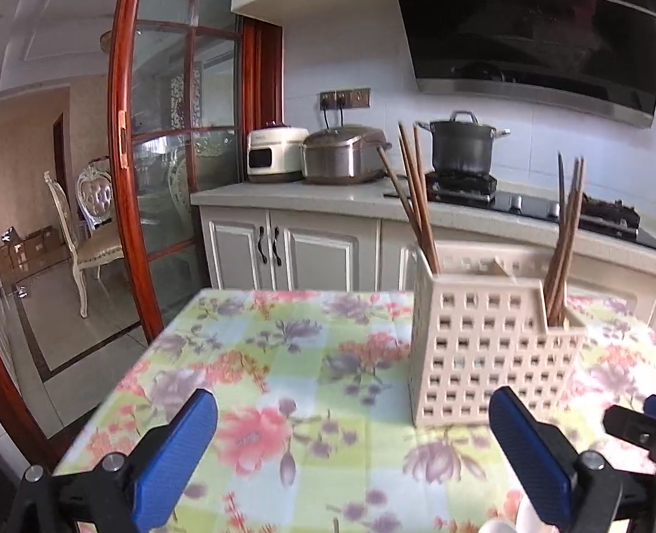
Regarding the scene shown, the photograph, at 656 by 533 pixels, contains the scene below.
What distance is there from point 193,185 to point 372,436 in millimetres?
1409

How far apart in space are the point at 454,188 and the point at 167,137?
44.94 inches

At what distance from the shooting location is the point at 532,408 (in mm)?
242

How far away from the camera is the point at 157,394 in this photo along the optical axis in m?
0.312

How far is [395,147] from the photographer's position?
1.316 metres

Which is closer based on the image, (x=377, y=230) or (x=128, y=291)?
(x=377, y=230)

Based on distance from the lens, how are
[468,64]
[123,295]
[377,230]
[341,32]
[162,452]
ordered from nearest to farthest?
[162,452] → [377,230] → [468,64] → [341,32] → [123,295]

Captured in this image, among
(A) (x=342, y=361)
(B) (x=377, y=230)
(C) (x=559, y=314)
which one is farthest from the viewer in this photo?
(B) (x=377, y=230)

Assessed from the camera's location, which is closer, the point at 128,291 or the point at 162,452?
the point at 162,452

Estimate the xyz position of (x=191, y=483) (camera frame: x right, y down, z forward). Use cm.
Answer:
(-11.5, 17.1, 21.0)

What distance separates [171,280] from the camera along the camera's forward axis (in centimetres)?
138.4

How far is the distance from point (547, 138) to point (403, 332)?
106.6 centimetres

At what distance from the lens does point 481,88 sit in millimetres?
972

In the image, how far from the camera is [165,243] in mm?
1331

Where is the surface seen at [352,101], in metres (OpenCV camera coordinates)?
(0.096, -0.741, 1.356)

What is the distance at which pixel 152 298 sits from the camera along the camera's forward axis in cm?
124.0

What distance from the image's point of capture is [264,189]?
112.7 cm

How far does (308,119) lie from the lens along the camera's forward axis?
150.5 cm

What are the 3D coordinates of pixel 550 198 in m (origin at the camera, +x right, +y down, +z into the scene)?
(0.814, -0.274, 1.011)

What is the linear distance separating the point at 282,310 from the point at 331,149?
0.748m

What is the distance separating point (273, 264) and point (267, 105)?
3.077 ft

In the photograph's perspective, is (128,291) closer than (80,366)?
No

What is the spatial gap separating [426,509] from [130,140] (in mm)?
1351
